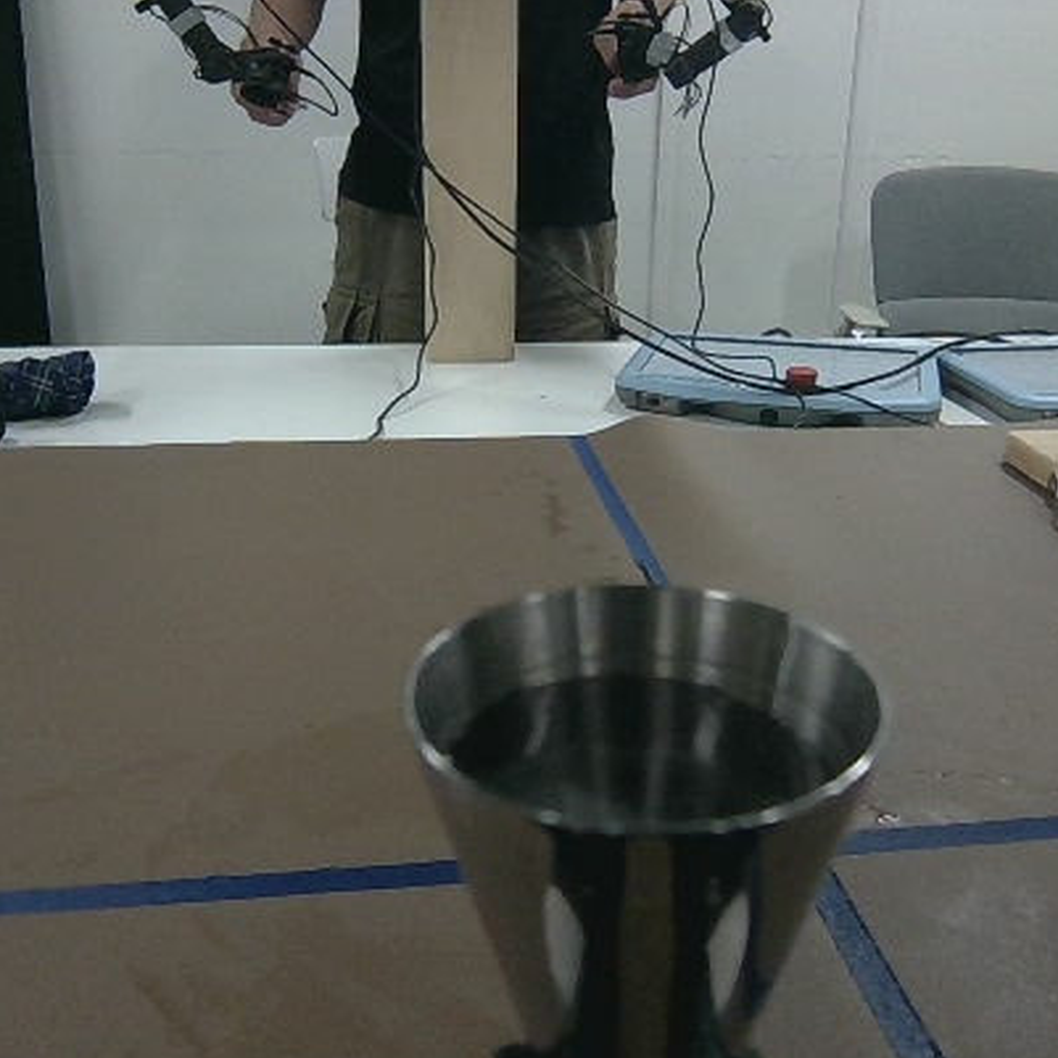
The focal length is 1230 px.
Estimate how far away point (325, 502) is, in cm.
61.4
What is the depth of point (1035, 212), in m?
2.286
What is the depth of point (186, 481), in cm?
64.0
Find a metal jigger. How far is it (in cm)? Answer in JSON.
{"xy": [650, 758], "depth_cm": 20.6}
